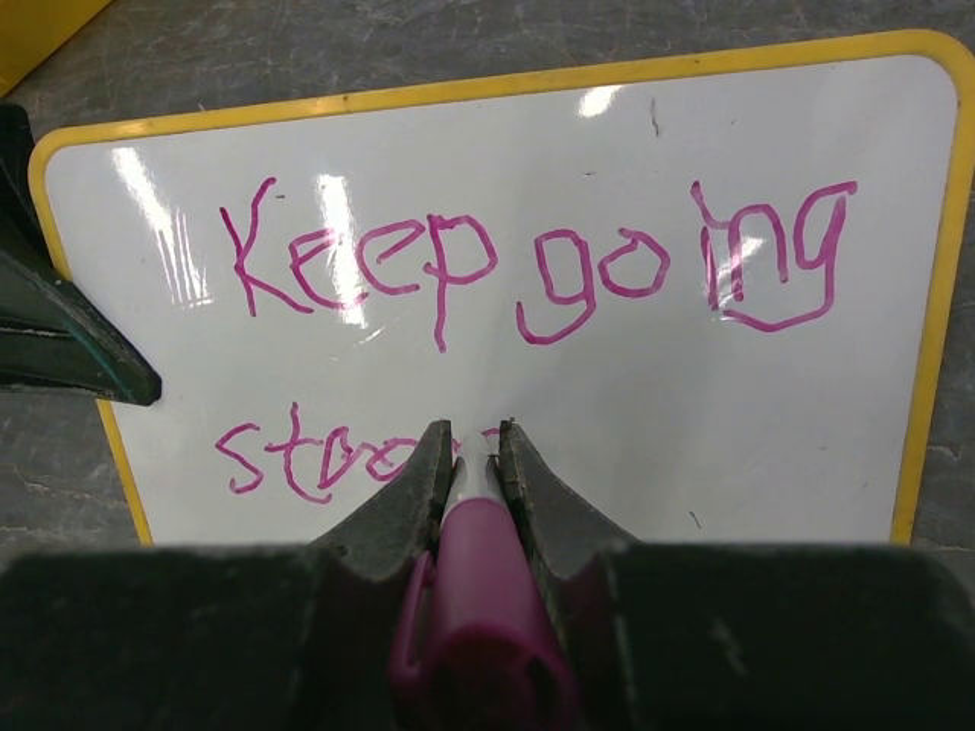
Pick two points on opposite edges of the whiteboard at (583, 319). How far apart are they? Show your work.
Actual size ~ 26.9 cm
Edges: (155, 366), (953, 280)
Size in pixels = sqrt((953 - 155)**2 + (366 - 280)**2) = 803 px
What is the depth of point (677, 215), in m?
0.176
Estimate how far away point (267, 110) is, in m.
0.190
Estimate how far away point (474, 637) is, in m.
0.063
